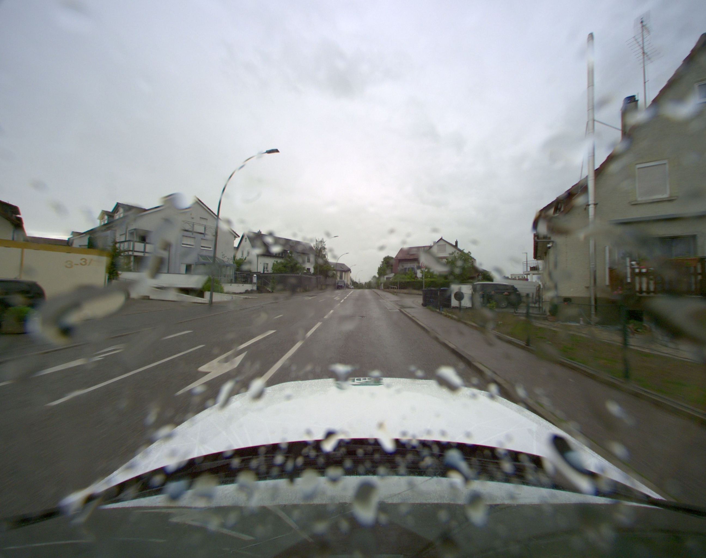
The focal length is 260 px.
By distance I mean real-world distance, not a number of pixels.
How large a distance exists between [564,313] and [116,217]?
40753 mm

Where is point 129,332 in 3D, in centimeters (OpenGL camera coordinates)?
(-731, -173, -845)

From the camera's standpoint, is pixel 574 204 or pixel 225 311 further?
pixel 225 311

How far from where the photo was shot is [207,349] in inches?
238

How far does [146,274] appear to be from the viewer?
80.4 feet

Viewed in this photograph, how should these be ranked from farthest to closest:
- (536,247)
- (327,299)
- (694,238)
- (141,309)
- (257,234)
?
(257,234)
(327,299)
(536,247)
(141,309)
(694,238)

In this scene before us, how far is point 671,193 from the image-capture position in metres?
9.22

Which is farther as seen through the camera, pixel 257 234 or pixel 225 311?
pixel 257 234

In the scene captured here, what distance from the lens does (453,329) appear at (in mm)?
7729

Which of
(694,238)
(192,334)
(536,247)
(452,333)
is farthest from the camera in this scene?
(536,247)

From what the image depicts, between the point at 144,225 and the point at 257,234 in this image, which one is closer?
the point at 144,225

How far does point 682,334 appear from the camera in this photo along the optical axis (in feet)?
20.4

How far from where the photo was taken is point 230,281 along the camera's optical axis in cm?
2969

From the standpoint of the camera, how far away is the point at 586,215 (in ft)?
34.3

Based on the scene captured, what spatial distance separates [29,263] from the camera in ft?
41.9

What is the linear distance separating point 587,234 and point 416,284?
27832 millimetres

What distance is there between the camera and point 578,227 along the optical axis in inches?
416

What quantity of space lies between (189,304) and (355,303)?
10.4 m

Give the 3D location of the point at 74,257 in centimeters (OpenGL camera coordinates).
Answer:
(-1521, 105, -1419)

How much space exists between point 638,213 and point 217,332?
1520cm

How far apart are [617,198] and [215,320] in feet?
54.0

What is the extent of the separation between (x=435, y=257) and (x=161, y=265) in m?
46.9

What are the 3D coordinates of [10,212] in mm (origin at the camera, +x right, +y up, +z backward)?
(-34440, 6364, -26200)
